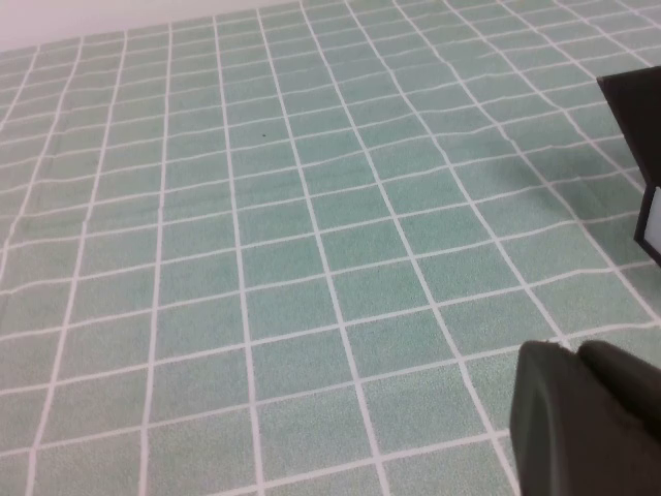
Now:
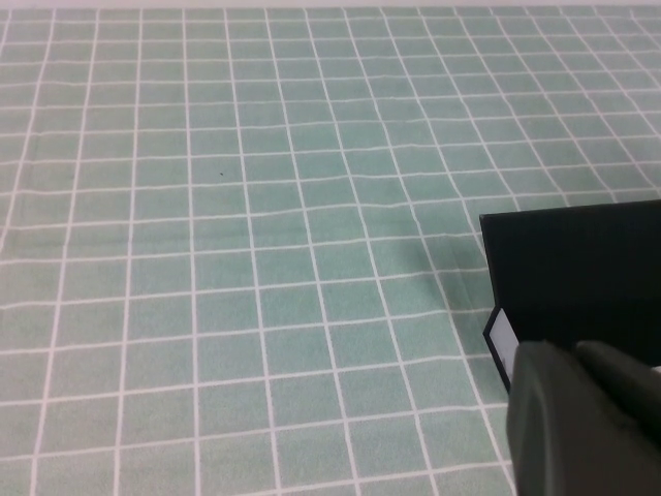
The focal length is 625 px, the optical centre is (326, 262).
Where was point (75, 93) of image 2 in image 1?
[102, 95]
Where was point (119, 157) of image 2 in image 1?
[148, 139]
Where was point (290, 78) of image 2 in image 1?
[333, 46]
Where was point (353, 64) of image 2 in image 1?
[402, 24]
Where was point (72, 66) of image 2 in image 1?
[99, 75]
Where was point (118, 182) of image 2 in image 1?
[146, 159]
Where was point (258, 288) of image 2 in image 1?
[319, 233]
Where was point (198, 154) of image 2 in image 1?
[236, 123]
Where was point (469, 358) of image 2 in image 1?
[623, 268]
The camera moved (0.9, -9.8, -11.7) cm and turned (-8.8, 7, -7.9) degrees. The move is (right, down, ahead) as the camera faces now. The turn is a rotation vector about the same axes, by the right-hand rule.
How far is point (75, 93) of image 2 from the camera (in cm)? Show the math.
Same point in image 1: (102, 95)
Lens distortion: small
Without the rotation = (102, 95) rotated by (8.8, -7, 7.9) degrees = (30, -64)
Shift in y = -64 − 93 = -157 px
Pixels from centre = -64 − 262 = -326 px
Depth = (focal length × move down − pixels from centre × move ahead) / shift = (625 × (-9.8) − (-326) × (-11.7)) / (-157) = (-6125 − 3814.2) / (-157) = -9939.2 / (-157) = 63.3 cm
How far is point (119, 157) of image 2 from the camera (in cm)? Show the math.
Same point in image 1: (148, 139)
Lens distortion: small
Without the rotation = (148, 139) rotated by (8.8, -7, 7.9) degrees = (79, -4)
Shift in y = -4 − 157 = -161 px
Pixels from centre = -4 − 262 = -266 px
Depth = (focal length × move down − pixels from centre × move ahead) / shift = (625 × (-9.8) − (-266) × (-11.7)) / (-161) = (-6125 − 3112.2) / (-161) = -9237.2 / (-161) = 57.4 cm
